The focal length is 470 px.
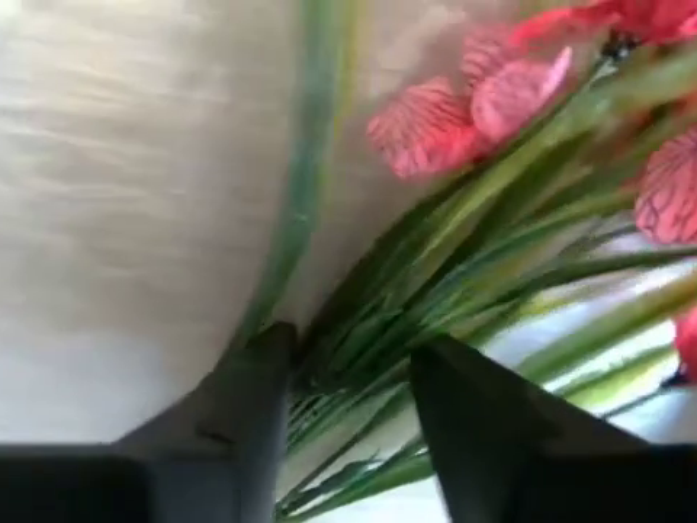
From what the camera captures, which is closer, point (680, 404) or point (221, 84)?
point (221, 84)

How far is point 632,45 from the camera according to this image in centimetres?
8.5

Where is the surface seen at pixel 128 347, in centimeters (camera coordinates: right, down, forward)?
(-5.0, 1.9, 10.2)

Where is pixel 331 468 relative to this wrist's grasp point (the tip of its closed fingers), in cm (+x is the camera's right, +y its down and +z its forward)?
(-0.5, 3.1, 0.1)

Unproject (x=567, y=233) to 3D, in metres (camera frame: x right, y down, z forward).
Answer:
(0.042, -0.006, 0.095)

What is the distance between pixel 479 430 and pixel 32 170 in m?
0.095

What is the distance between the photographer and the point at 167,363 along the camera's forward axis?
0.106 meters

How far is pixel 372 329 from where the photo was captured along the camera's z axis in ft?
0.320

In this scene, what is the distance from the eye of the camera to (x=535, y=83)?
0.084 m

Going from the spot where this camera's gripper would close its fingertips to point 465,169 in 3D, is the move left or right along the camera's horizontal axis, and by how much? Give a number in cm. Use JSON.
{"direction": "right", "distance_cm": 2.1}

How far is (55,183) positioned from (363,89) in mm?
62

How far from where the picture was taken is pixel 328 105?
0.087 meters

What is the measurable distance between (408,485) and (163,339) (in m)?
0.069

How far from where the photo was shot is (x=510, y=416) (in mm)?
73

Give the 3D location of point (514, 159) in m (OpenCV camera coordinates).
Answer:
(0.030, -0.019, 0.089)

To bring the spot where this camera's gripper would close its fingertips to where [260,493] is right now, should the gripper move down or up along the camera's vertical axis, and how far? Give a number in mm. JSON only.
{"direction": "down", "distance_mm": 20}

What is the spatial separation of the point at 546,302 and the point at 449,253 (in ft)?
0.077

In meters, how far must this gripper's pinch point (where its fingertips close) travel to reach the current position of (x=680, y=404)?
0.076

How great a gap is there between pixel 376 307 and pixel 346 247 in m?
0.014

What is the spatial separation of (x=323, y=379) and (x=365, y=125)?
0.052 meters

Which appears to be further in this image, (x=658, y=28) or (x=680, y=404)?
(x=680, y=404)

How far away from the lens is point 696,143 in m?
0.085

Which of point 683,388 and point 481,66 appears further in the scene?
point 683,388

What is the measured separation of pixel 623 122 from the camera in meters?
0.088

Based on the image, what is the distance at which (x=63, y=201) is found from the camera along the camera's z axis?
0.088 metres
